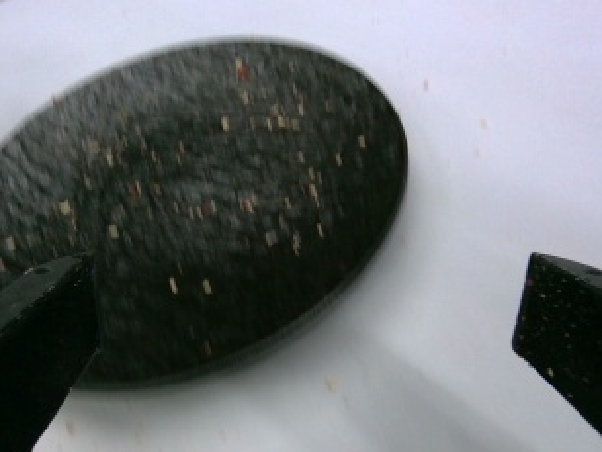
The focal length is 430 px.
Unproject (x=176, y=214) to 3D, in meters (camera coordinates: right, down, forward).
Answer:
(-0.057, -0.005, 0.192)

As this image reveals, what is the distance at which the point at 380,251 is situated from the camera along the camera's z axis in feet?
0.581

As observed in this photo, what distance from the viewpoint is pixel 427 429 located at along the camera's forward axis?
135 mm

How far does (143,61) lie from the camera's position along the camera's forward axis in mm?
254

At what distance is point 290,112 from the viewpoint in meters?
0.218

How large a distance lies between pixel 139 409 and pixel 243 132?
0.138 metres

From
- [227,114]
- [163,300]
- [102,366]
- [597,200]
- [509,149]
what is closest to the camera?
[102,366]

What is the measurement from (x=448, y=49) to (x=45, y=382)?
10.37 inches

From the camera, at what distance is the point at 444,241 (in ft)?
0.581

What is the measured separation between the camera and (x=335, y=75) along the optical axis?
0.222m

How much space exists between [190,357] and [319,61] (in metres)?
0.168

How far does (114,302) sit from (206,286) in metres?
0.038

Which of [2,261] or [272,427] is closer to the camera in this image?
[272,427]

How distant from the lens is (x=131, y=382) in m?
0.131

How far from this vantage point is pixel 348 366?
0.149 meters

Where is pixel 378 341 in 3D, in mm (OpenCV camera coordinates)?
(27, 41, 154)

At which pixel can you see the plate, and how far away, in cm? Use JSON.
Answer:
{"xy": [186, 190], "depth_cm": 20.0}

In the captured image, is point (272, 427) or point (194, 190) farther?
point (194, 190)
